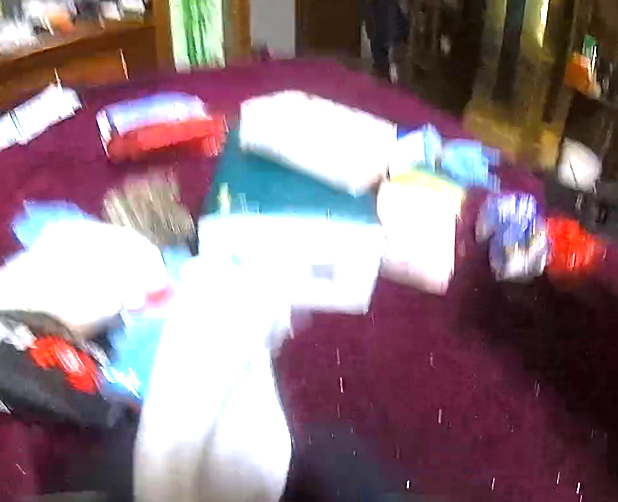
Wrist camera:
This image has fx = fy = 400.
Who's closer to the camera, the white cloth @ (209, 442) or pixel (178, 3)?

white cloth @ (209, 442)

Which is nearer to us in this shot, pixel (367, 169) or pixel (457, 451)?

pixel (457, 451)

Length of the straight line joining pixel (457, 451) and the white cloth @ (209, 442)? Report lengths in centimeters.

12.3

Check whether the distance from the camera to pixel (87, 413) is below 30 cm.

Yes

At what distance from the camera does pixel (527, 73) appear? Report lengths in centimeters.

171.0

